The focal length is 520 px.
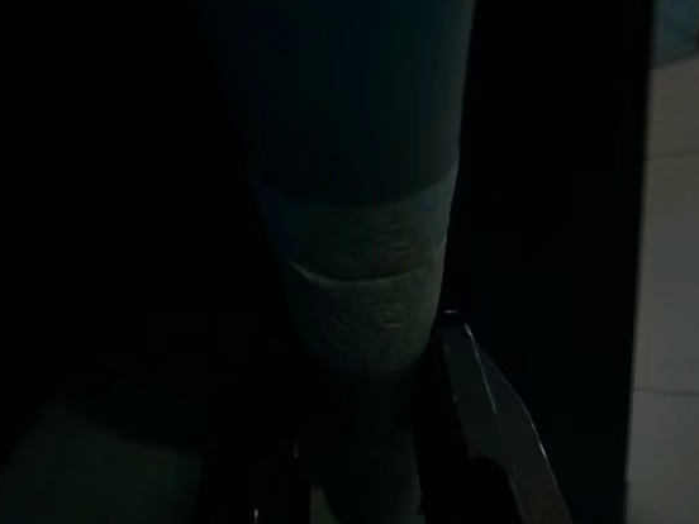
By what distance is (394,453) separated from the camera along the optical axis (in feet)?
0.295

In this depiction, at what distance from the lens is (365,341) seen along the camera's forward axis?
0.218 feet

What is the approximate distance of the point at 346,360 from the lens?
7.0 centimetres

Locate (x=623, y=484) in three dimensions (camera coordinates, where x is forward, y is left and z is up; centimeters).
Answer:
(54.5, -28.5, -23.1)

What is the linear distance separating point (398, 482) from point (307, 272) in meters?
0.055

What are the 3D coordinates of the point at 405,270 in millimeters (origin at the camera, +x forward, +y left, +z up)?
(58, -6, -1)

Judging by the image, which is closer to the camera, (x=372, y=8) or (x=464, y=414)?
(x=372, y=8)

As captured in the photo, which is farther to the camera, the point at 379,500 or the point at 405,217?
the point at 379,500

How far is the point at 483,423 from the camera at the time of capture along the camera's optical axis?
68 mm

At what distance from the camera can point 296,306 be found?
6.7cm

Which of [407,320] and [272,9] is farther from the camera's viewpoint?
[407,320]

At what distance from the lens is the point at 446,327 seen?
0.257 ft

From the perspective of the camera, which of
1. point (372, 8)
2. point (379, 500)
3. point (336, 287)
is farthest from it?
point (379, 500)

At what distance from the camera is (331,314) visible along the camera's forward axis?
0.064m

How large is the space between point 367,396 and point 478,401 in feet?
0.052

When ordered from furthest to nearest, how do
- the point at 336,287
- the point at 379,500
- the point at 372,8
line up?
the point at 379,500 > the point at 336,287 > the point at 372,8

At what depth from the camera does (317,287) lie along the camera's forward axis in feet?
0.201

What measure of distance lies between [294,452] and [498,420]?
0.027 metres

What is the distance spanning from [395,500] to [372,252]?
0.209 feet

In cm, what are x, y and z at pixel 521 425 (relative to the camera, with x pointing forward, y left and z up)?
(7.0, -2.3, -2.2)

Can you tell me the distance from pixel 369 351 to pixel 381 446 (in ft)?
0.089

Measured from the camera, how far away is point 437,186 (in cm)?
5.3
